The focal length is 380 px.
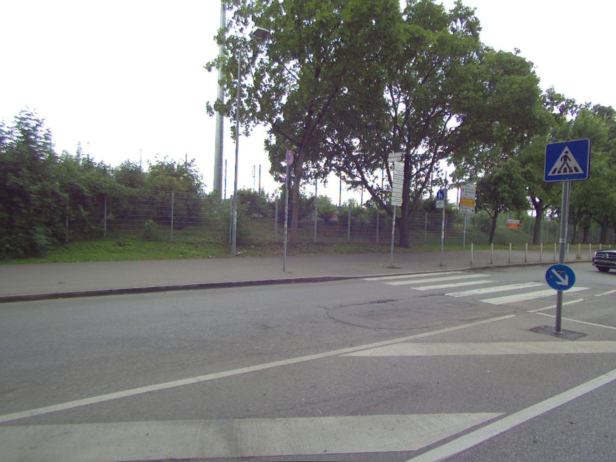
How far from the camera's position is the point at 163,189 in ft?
57.7

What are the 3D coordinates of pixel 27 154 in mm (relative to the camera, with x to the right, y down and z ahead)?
(-9241, -2423, 12544)

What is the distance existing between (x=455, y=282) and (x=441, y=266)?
388 centimetres

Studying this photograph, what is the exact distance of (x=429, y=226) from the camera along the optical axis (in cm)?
3084

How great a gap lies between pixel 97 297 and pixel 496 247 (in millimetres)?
25151

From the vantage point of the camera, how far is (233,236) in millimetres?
17262

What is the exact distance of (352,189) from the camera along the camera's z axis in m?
24.9

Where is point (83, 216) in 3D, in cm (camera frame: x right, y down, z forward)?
(-844, -52, 1431)

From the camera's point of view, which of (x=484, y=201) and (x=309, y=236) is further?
(x=484, y=201)

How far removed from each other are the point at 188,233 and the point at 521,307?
44.5 feet

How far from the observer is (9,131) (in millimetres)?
12605

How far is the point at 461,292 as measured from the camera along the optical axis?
9.53m

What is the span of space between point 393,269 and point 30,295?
10.4 meters

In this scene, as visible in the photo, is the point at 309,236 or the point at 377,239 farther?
the point at 377,239

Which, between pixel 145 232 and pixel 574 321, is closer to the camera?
pixel 574 321

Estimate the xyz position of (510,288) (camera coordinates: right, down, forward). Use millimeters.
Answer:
(5441, 1496, 10165)

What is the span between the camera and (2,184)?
1216 cm

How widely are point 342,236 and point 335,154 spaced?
4.70 metres

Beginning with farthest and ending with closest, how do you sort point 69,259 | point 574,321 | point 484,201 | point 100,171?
point 484,201 → point 100,171 → point 69,259 → point 574,321

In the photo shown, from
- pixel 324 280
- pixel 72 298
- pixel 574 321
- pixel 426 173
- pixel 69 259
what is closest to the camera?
pixel 574 321

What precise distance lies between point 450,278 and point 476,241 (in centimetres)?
1968

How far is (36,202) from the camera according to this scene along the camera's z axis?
12629 mm

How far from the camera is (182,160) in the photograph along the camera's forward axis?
65.7 feet
